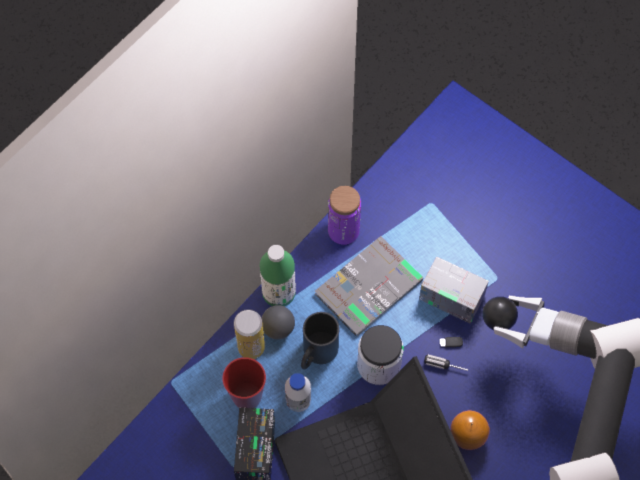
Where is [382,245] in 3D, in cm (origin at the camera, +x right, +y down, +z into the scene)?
(12.7, 1.1, 275.0)

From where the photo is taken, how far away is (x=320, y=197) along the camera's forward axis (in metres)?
3.639

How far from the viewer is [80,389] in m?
3.092

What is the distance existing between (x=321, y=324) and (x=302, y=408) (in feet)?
0.553

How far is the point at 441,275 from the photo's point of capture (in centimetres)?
265.9

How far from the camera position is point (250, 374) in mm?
2604

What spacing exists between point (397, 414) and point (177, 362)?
1.113m

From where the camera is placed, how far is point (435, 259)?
2.673 metres

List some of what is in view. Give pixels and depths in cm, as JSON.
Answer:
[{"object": "mug", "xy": [320, 339], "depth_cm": 267.5}, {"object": "can", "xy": [249, 334], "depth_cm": 254.2}]

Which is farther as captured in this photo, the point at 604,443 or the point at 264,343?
the point at 264,343

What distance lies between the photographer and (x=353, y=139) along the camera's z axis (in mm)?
3894

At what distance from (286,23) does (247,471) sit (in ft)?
2.980

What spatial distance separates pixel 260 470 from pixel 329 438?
164 mm

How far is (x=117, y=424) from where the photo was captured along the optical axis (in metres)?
3.448

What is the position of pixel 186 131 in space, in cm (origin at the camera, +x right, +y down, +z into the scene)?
(-26.5, -21.5, 269.3)

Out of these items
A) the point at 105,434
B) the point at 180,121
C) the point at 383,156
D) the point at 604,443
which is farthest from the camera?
the point at 105,434

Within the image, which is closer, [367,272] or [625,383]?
[625,383]

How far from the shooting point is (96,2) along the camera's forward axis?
409.8cm
